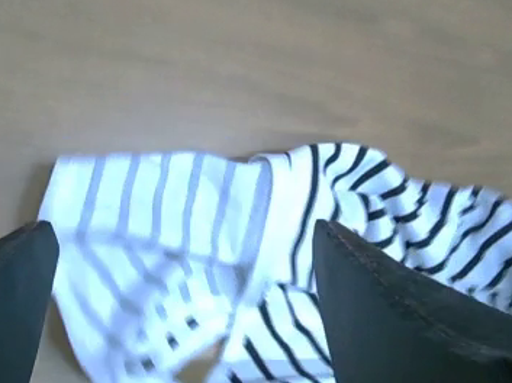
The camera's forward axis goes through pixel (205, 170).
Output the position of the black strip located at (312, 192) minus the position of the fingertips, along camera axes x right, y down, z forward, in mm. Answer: (69, -4, 186)
